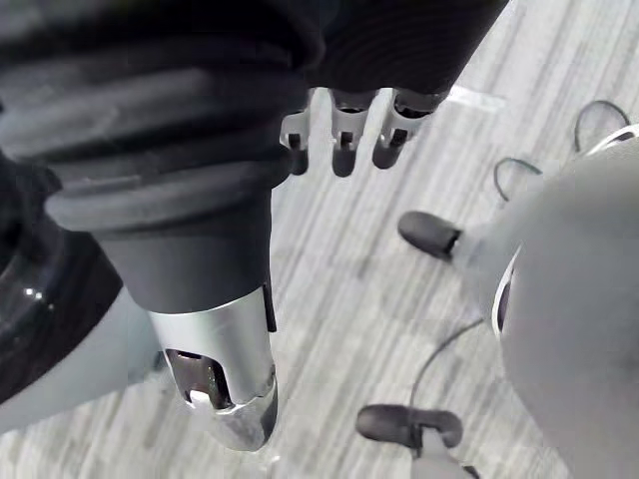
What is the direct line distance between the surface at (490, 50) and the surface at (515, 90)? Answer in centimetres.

9.2

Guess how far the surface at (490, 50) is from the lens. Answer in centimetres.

56.3

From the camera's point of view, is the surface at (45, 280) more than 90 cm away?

no

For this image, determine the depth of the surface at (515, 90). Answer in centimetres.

54.6

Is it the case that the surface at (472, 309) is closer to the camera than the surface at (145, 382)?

yes

